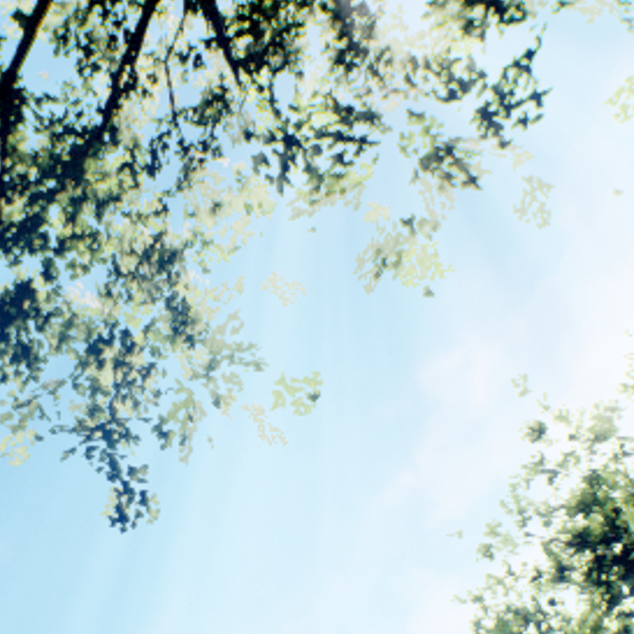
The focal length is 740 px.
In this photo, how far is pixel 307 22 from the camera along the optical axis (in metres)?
13.6

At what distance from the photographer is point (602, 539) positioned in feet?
136

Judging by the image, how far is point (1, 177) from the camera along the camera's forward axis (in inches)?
327

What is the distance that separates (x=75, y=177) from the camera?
10.2 m

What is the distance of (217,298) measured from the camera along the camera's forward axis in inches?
440

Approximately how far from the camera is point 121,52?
12130 mm

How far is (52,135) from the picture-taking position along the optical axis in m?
12.3

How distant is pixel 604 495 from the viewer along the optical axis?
41165 mm

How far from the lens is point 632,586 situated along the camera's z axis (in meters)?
46.6
